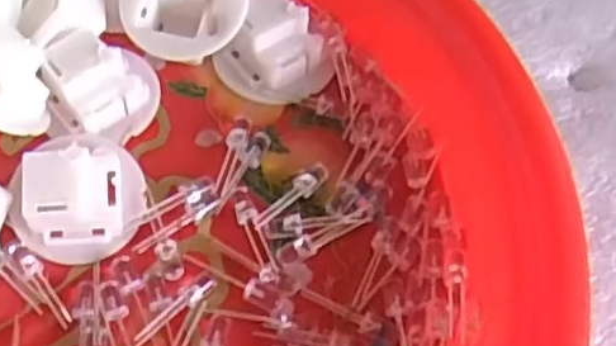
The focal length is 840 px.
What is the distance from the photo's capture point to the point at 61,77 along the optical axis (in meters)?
0.205

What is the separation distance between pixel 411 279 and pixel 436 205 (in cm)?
2.1

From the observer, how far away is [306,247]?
196 millimetres

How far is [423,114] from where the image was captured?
0.218 metres

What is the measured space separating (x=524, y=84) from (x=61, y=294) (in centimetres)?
11.7

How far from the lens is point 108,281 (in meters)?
0.189

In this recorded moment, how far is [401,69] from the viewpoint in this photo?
8.82 inches

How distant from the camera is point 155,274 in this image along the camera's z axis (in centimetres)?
19.0

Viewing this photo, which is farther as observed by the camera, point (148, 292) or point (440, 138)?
point (440, 138)

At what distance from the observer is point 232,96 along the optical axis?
0.222 m

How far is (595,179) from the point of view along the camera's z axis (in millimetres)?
220

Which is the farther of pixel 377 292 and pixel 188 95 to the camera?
pixel 188 95

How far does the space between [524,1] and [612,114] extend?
0.042 metres

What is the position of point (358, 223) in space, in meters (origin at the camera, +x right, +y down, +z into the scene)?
(0.012, 0.012, 0.202)

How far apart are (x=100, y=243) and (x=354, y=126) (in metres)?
0.070

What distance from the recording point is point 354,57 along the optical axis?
22.8 cm

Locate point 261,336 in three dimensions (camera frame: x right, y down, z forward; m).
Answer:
(-0.010, 0.036, 0.184)

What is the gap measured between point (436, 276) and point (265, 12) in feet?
0.264

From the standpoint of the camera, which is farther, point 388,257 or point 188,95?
point 188,95

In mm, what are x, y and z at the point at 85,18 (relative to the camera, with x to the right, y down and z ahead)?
(-58, -40, 215)

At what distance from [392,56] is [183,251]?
0.077 m
